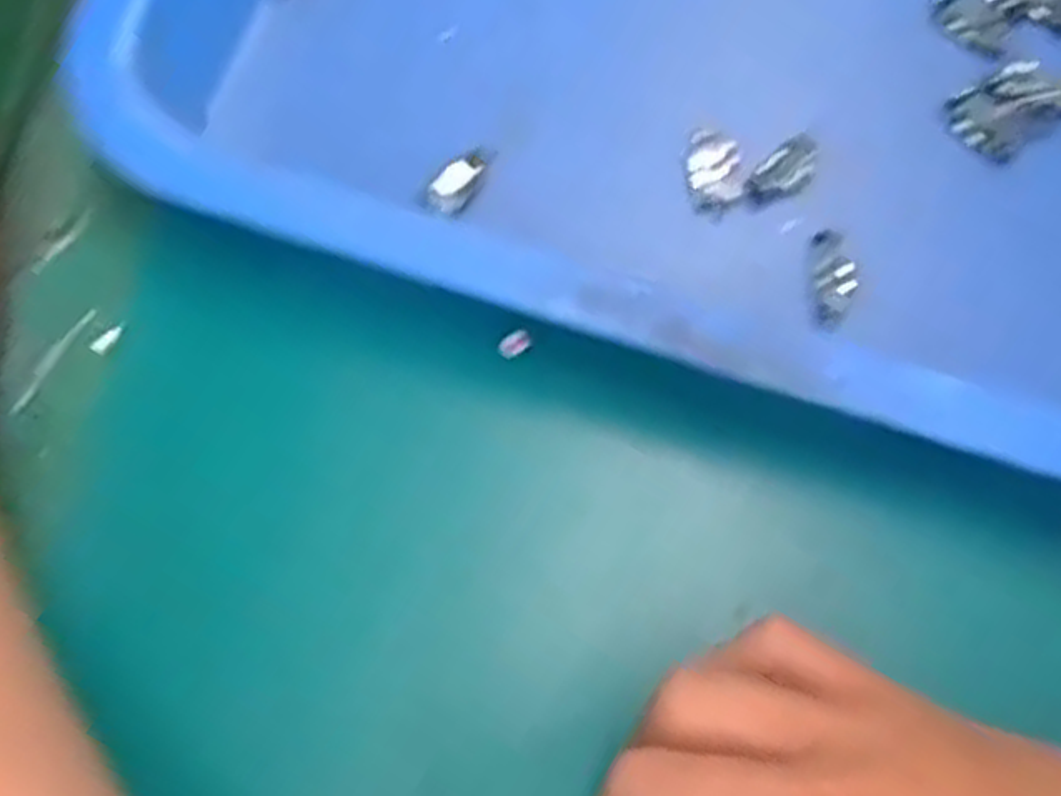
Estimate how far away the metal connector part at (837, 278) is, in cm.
33.5
